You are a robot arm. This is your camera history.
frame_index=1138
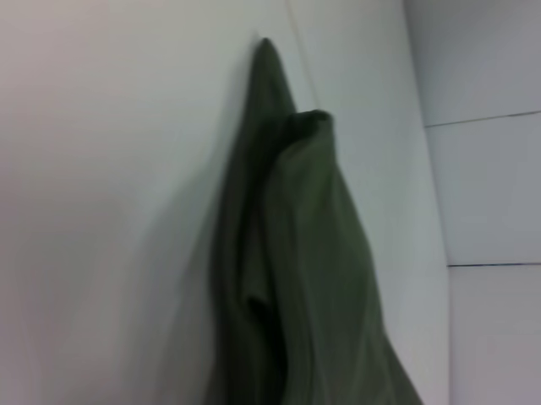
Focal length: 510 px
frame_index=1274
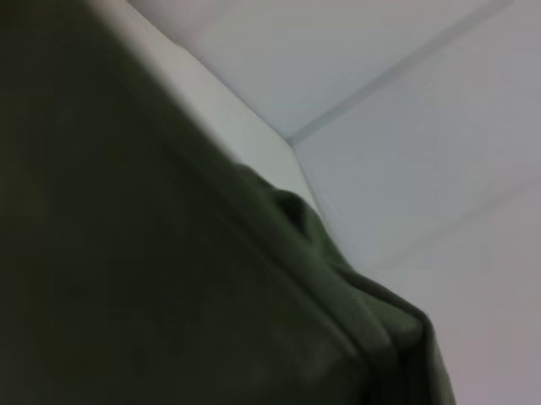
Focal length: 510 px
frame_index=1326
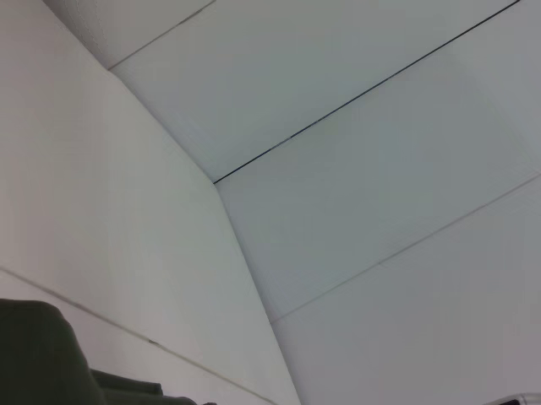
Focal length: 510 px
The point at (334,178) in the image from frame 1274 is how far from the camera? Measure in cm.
The camera is 108.6 cm from the point at (334,178) in the image from frame 1274.
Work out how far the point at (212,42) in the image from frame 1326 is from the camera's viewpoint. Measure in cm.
It's 94.1 cm away.
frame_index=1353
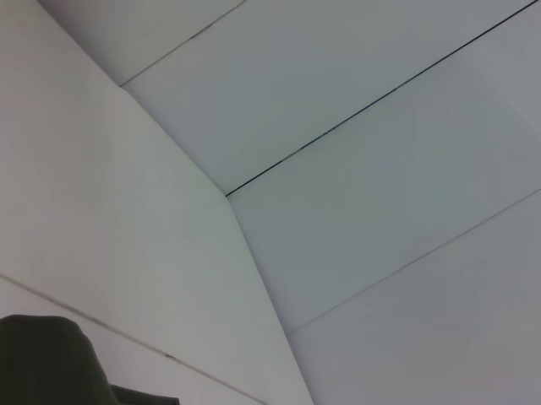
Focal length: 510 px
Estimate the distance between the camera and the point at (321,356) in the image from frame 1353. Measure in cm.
About 94.9 cm from the camera.
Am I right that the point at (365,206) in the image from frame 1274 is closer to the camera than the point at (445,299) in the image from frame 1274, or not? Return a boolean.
false
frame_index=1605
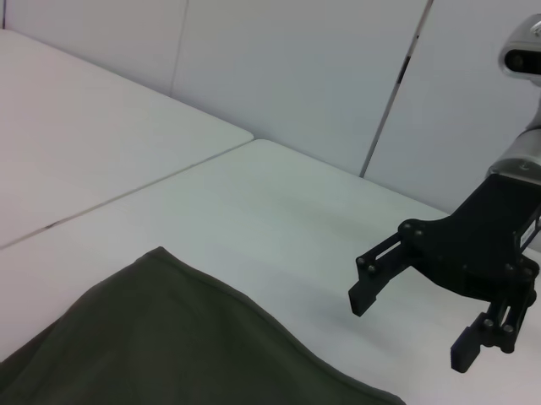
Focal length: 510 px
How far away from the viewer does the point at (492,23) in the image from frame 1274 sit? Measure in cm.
Approximately 98.8 cm.
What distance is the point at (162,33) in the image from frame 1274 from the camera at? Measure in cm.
That's 88.1 cm.
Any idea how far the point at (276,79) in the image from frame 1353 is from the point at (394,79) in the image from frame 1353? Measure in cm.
approx 26.4 cm
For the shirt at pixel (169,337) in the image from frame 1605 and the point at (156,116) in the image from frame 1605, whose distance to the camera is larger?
That would be the point at (156,116) in the image from frame 1605.
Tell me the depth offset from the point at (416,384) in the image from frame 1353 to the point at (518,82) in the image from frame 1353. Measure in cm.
by 15.6 cm
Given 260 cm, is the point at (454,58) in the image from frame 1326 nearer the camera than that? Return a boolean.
true
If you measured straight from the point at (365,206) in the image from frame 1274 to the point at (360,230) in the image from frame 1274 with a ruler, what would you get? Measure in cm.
It comes to 4.9 cm.
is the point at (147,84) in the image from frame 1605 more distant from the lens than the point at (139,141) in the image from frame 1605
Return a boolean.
true
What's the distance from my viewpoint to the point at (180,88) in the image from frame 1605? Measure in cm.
92.6 cm.
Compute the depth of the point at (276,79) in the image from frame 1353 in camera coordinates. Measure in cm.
It's about 102.0 cm away.
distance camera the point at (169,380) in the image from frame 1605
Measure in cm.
Approximately 35.7 cm.
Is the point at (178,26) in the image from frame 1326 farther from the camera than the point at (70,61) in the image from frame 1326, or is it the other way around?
Farther: the point at (178,26) in the image from frame 1326
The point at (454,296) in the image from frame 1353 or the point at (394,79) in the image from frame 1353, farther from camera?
The point at (394,79) in the image from frame 1353, I'd say.
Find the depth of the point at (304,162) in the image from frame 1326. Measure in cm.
Its depth is about 113.5 cm.
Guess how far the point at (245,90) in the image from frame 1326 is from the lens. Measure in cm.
Roughly 104.2 cm from the viewpoint.
